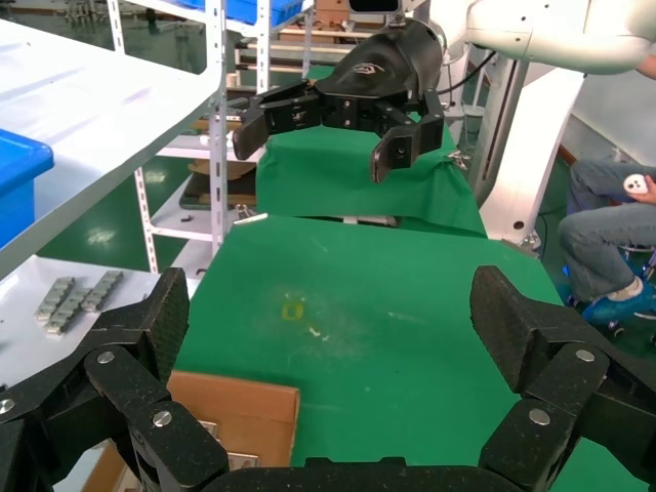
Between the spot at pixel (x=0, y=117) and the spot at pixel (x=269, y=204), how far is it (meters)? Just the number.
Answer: 1.05
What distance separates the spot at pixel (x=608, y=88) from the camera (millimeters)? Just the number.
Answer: 3551
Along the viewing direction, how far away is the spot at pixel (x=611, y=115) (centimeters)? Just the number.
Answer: 346
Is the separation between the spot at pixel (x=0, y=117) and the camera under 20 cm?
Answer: No.
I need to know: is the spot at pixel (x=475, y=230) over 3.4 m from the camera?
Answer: No.
